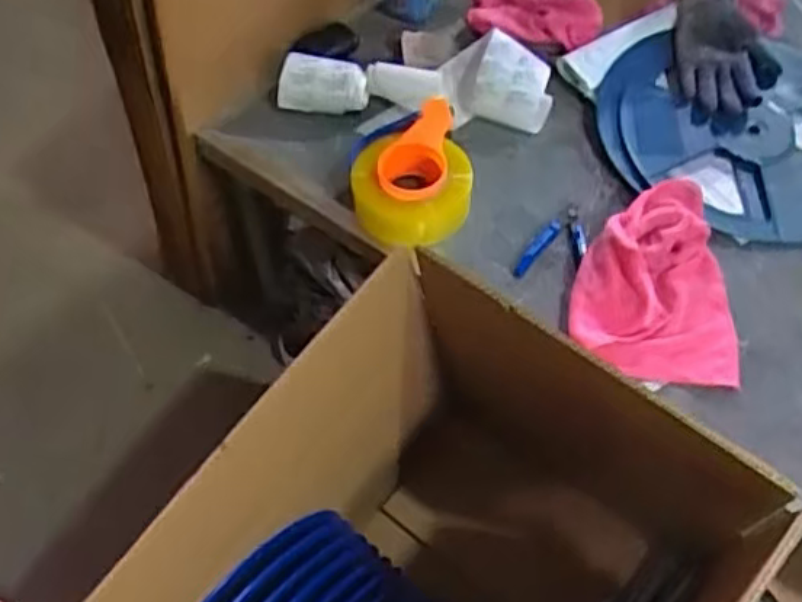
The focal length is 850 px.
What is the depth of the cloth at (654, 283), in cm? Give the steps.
Endpoints: (661, 181), (661, 385)
True size ≈ 22.1 cm
Size in the image = 385 - 181 = 204 px
Distance = focal length × true size / size in the image = 850 × 22.1 / 204 = 92.1 cm
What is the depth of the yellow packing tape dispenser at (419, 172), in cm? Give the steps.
Endpoints: (427, 100), (427, 246)
True size ≈ 17.1 cm
Size in the image = 246 - 100 = 146 px
Distance = focal length × true size / size in the image = 850 × 17.1 / 146 = 99.6 cm
